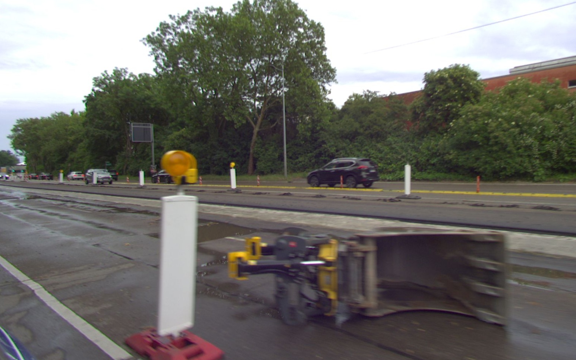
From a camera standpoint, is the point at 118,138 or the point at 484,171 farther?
the point at 118,138

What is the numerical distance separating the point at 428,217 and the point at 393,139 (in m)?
22.1

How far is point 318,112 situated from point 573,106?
61.9 ft

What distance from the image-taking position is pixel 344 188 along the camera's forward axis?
873 inches

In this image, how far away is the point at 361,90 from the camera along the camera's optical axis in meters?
32.8

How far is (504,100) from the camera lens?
23534 millimetres

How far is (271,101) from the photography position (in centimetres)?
4135

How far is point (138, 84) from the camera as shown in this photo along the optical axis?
56.1 metres

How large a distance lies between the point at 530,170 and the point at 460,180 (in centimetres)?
399

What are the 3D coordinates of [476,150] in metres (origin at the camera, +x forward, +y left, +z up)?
(21.69, -11.37, 1.75)

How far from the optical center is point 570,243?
20.9 feet

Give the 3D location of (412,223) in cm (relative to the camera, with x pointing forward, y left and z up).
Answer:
(912, -309, -105)

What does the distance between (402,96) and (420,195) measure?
22.7 m

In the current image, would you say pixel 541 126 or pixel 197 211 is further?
pixel 541 126

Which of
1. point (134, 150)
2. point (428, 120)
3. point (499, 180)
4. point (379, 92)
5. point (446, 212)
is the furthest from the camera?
point (134, 150)

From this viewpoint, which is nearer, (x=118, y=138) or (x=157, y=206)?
(x=157, y=206)

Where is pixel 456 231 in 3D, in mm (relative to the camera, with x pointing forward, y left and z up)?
(7929, -3671, -1096)

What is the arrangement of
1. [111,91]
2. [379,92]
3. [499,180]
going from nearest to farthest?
[499,180] → [379,92] → [111,91]

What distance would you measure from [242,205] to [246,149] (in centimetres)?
2741

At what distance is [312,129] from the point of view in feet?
114

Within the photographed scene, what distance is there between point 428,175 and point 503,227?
17846 mm

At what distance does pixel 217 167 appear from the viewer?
141 ft

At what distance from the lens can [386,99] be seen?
3721 cm
